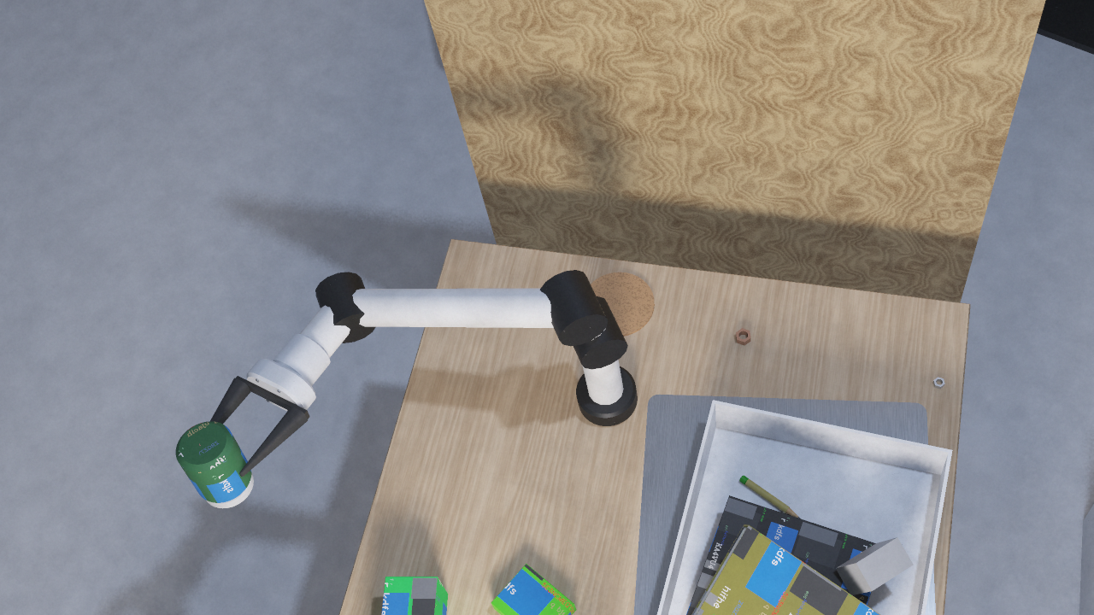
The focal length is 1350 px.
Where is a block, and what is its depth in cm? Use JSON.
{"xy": [874, 566], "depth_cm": 155.9}
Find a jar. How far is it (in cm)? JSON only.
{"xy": [214, 464], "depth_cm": 152.9}
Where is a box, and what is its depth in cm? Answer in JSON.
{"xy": [532, 596], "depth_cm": 168.0}
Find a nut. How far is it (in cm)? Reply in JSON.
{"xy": [743, 332], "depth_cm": 184.9}
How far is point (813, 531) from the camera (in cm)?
164.1
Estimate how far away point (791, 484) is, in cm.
173.5
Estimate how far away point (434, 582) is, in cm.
165.9
